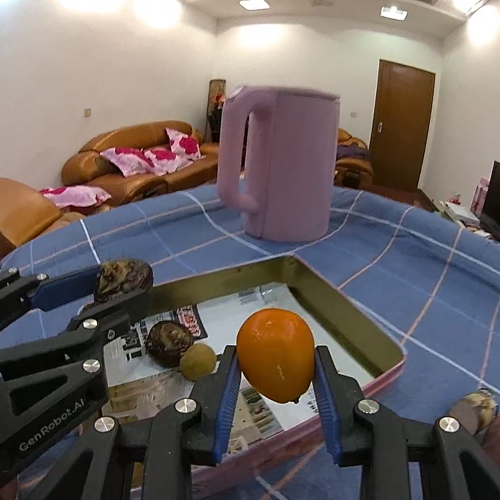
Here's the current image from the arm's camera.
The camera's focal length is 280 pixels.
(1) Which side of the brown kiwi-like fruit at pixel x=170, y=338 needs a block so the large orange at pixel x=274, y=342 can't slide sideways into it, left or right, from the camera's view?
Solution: Right.
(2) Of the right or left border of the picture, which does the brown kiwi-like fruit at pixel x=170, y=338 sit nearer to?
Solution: Left.
